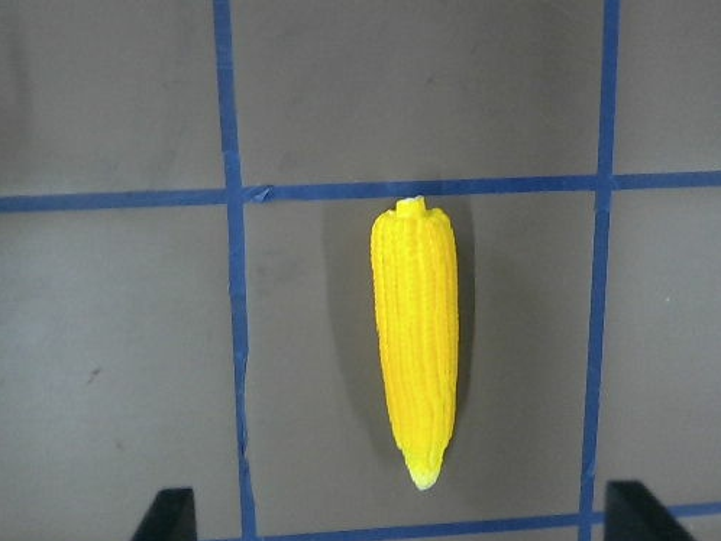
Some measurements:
The distance from the camera to the surface at <387, 94> comes out to 16.1 inches.
The distance from the camera to the surface at <393, 263> comes out to 15.4 inches.
The distance from the camera to the surface at <306, 252> comes out to 16.7 inches.
